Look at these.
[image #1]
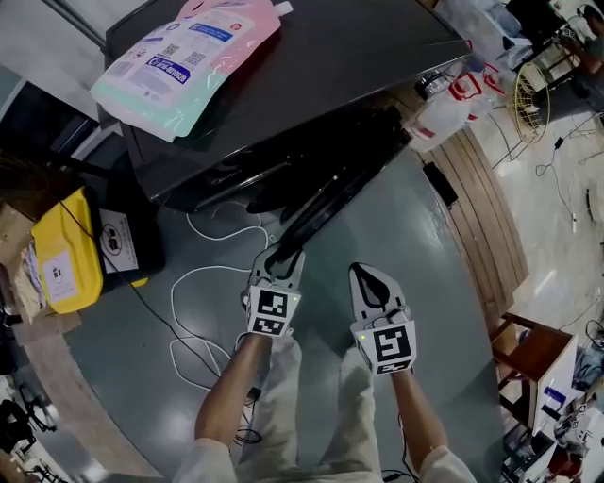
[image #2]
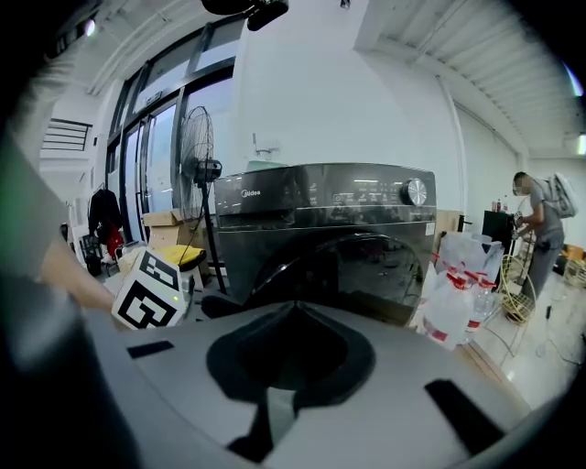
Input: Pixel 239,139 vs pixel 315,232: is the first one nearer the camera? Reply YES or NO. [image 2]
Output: NO
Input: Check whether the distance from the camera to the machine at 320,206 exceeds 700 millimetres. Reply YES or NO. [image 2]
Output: NO
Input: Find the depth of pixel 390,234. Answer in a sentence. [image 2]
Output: The estimated depth of pixel 390,234 from the camera is 292 millimetres.
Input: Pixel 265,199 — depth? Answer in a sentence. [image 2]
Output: Pixel 265,199 is at a depth of 297 millimetres.
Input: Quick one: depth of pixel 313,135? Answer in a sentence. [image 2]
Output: The distance between the lens and pixel 313,135 is 937 millimetres.
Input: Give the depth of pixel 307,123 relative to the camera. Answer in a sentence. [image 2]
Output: The camera sees pixel 307,123 at a depth of 917 millimetres.
